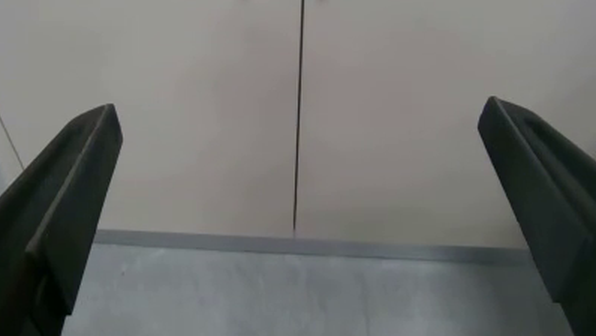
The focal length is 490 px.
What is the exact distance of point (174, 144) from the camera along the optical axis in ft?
2.116

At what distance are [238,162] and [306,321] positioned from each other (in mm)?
297

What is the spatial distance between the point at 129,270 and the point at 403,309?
476 mm

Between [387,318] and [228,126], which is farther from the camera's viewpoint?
[387,318]

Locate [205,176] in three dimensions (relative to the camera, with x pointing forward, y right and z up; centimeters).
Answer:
(68.7, -13.4, -1.3)

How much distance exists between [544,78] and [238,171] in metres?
0.399

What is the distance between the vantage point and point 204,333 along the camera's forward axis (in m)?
0.769

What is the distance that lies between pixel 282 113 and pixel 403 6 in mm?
194

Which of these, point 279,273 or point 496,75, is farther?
point 279,273

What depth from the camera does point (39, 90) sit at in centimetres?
58.6

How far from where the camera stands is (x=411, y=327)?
786mm

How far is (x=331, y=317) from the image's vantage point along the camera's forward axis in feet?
2.619

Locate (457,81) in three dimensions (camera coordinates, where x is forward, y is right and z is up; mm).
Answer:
(569, 183, 100)

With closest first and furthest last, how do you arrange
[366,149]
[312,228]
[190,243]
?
[366,149], [312,228], [190,243]

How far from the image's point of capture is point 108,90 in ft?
1.923

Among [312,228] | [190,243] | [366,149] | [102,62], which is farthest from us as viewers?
[190,243]

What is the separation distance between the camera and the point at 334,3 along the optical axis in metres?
0.505

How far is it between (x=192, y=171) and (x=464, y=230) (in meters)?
0.417

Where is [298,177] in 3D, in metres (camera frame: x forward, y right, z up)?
(0.686, -0.002, -0.015)

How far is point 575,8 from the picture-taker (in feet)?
1.645

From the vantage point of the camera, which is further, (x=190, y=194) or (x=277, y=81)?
(x=190, y=194)

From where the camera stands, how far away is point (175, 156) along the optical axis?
25.98 inches

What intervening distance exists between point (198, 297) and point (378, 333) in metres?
0.298
